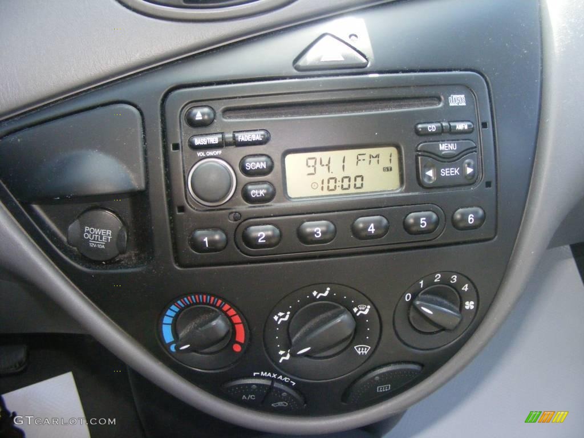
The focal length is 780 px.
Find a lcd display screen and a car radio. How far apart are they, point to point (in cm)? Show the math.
Lcd display screen: at (341, 171), depth ≈ 45.4 cm
Car radio: at (328, 166), depth ≈ 45.3 cm
Offset across the image ≈ 0.9 cm
Depth offset = 45.4 - 45.3 = 0.1 cm
Total distance = sqrt(offset across the image^2 + depth offset^2) = sqrt(0.9^2 + 0.1^2) = 0.9 cm
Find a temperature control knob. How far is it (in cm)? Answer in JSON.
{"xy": [203, 331], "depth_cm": 46.2}
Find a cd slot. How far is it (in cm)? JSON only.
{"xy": [327, 107], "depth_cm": 45.5}
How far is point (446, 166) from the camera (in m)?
0.459
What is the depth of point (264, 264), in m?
0.459
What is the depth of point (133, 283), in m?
0.460
